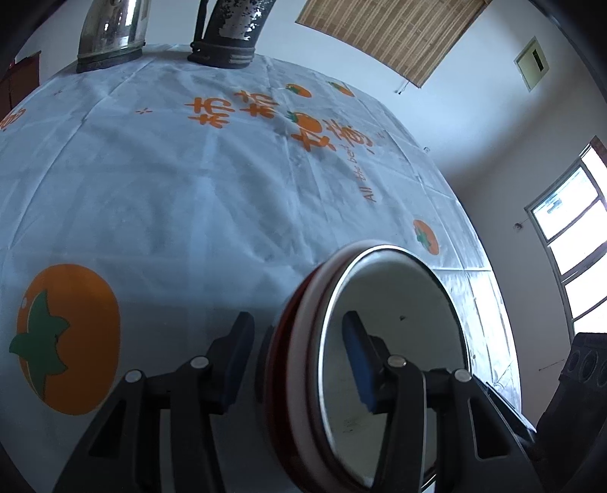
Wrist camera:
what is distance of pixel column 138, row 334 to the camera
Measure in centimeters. 9.9 cm or so.
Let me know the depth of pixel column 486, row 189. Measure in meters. It's roughly 2.336 m from the lens.
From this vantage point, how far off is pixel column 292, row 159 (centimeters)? It's about 22.3 cm away.
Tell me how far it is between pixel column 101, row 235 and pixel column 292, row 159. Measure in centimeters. Roughly 18.8 cm.
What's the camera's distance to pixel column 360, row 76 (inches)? 53.1 in from the camera.
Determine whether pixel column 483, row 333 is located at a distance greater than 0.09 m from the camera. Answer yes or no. yes
